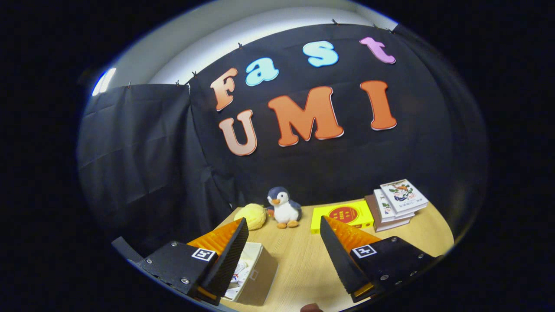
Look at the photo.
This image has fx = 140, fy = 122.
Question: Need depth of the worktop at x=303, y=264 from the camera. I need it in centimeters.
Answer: 34.5 centimeters.

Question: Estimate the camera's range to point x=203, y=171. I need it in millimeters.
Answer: 1052 millimeters.

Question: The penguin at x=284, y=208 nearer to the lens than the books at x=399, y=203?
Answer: No.

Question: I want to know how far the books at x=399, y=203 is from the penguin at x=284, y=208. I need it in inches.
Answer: 19.0 inches.

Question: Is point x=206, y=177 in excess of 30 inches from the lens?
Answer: Yes.

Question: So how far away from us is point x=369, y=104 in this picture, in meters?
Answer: 0.559 meters.

